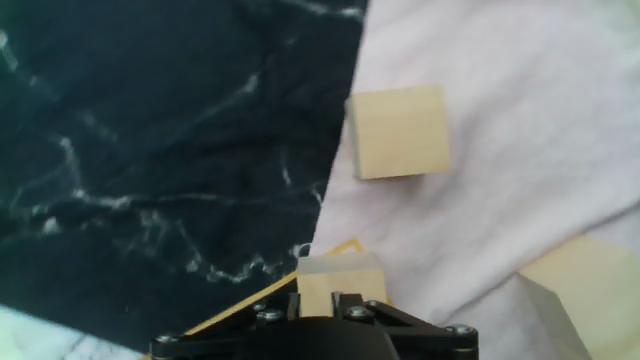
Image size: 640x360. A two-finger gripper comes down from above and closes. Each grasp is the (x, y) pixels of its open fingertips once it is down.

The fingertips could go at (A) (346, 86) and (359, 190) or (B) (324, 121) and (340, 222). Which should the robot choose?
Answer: A

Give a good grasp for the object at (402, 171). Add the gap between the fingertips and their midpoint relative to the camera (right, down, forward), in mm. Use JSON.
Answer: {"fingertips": [[337, 140], [449, 129]], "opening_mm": 83, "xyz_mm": [52, -30, 331]}

